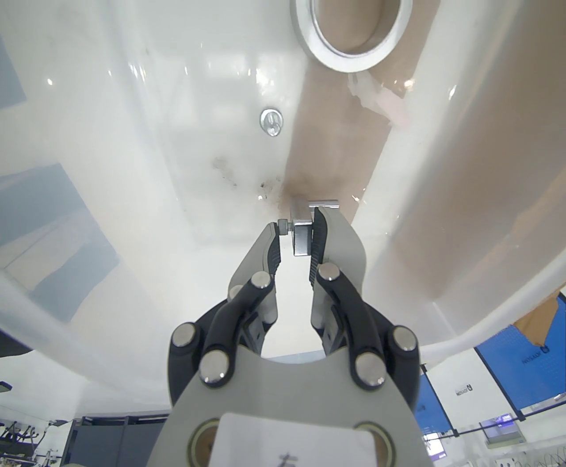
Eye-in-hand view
<question>How far away does the bolt at pixel (283, 227) sit from the point where this was shot? Answer in mm. Digits only.</question>
<answer>128</answer>
<question>Where along the depth axis is the spot at pixel (125, 98), counting from the camera? Answer in mm. Digits only.</question>
<answer>96</answer>
<question>Tell me if the brown cardboard sheet at pixel (335, 146) is farther away than the spot at pixel (460, 445).</question>
<answer>nope</answer>
